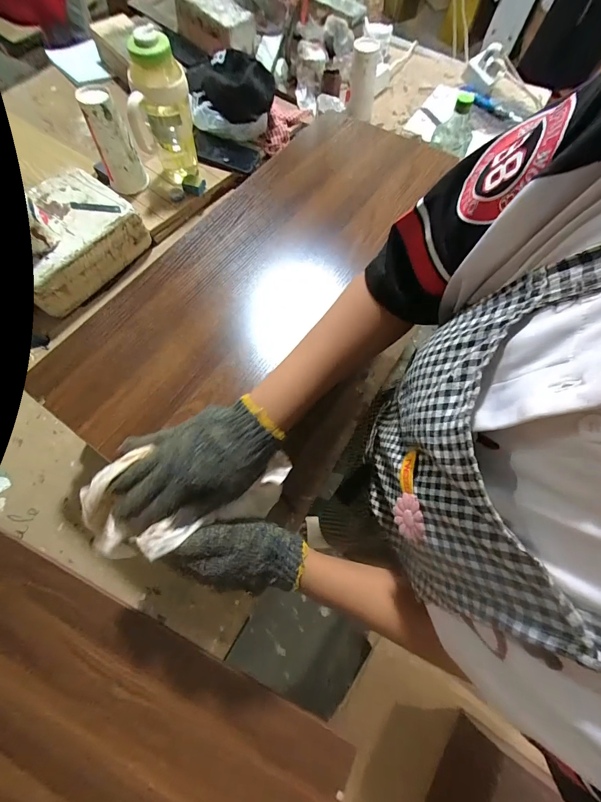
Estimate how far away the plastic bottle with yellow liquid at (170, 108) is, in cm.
70.1
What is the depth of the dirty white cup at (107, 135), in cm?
72.2
